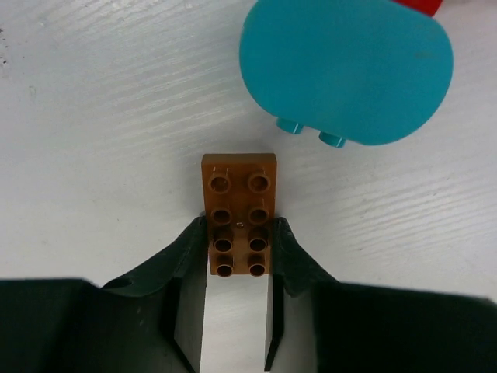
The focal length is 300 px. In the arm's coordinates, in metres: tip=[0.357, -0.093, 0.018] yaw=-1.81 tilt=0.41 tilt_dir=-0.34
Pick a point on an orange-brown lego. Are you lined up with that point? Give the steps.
Orange-brown lego: pixel (238, 206)
Spot straight below the gripper: (234, 225)
Gap right in the picture ≈ 0.002 m
Gap up in the picture ≈ 0.016 m
Picture right, in the arm's axes = (cos(yaw), sin(yaw)) = (cos(-1.81), sin(-1.81)) = (-0.237, -0.972)
Picture up, in the arm's axes = (-sin(yaw), cos(yaw)) = (0.972, -0.237)
Move = gap right · picture right + gap up · picture up = 0.002 · (-0.237, -0.972) + 0.016 · (0.972, -0.237) = (0.015, -0.006) m
New position = tip + move = (0.357, -0.093) + (0.015, -0.006) = (0.372, -0.099) m
Distance to move = √(0.015² + (-0.006)²) = 0.016 m
Lined up (within 0.02 m)? 0.016 < 0.02, so yes
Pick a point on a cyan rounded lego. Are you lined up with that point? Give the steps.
Cyan rounded lego: pixel (345, 70)
Spot straight below the gripper: (234, 225)
Gap right in the picture ≈ 0.032 m
Gap up in the picture ≈ 0.075 m
Picture right, in the arm's axes = (cos(yaw), sin(yaw)) = (cos(-1.81), sin(-1.81)) = (-0.237, -0.972)
Picture up, in the arm's axes = (-sin(yaw), cos(yaw)) = (0.972, -0.237)
Move = gap right · picture right + gap up · picture up = 0.032 · (-0.237, -0.972) + 0.075 · (0.972, -0.237) = (0.065, -0.049) m
New position = tip + move = (0.357, -0.093) + (0.065, -0.049) = (0.422, -0.142) m
Distance to move = √(0.065² + (-0.049)²) = 0.081 m
Lined up (within 0.02 m)? 0.081 ≥ 0.02, so no
